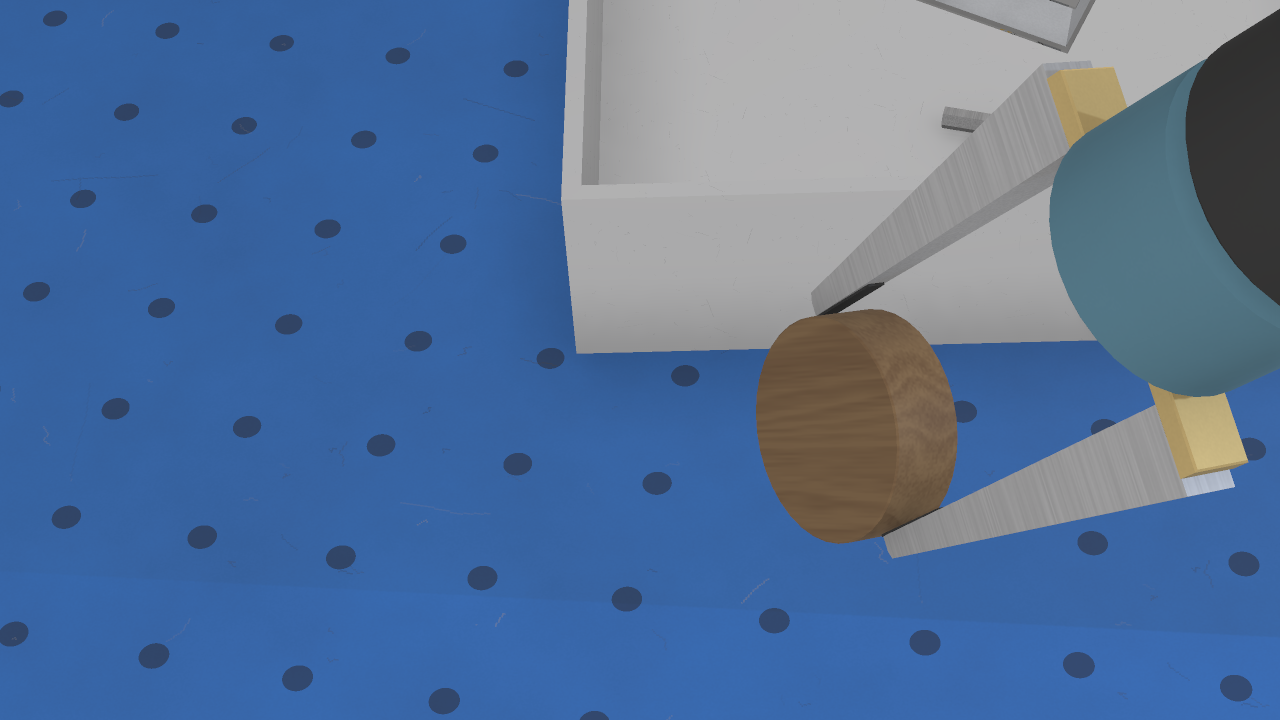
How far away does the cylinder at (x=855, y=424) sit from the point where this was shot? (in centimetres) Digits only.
65.0
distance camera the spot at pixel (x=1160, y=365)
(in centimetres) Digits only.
54.2
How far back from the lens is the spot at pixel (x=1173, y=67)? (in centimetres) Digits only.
92.0
